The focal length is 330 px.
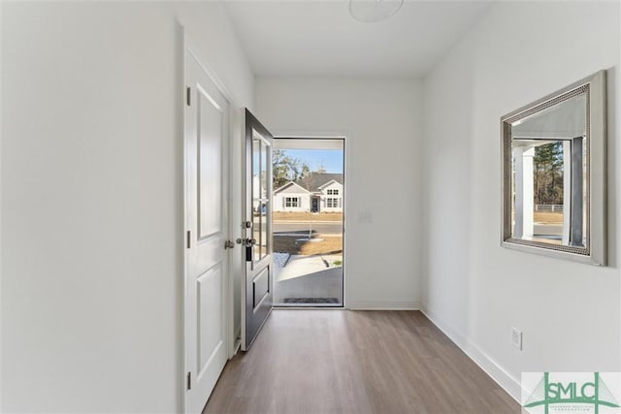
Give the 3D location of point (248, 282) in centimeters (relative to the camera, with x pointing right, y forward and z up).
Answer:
(-50, 265, -61)

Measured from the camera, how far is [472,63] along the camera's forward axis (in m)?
2.62

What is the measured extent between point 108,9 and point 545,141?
212 cm

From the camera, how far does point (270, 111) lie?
365cm

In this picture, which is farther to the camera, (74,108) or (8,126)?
(74,108)

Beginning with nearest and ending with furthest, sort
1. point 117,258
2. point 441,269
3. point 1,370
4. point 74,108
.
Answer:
point 1,370 → point 74,108 → point 117,258 → point 441,269

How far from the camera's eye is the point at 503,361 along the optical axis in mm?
2186

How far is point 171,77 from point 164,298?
96cm

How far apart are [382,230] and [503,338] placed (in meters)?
1.69

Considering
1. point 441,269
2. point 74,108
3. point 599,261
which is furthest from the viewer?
point 441,269

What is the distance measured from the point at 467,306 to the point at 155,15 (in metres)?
2.83

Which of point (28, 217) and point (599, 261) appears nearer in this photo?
point (28, 217)

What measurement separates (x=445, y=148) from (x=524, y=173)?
1.13m

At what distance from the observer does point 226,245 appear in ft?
7.86

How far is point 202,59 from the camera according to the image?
1808 millimetres

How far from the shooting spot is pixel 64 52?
81 cm

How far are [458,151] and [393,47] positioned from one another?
1.10 metres

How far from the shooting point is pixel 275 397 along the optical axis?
2.01 meters

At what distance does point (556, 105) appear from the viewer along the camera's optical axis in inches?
68.8

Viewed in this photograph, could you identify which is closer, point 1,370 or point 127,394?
point 1,370

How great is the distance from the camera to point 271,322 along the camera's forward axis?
3258 mm

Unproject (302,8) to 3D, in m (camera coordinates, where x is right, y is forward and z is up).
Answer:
(-0.06, 2.36, 1.43)

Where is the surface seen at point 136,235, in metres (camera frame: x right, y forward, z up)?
(-0.61, 1.15, -0.10)
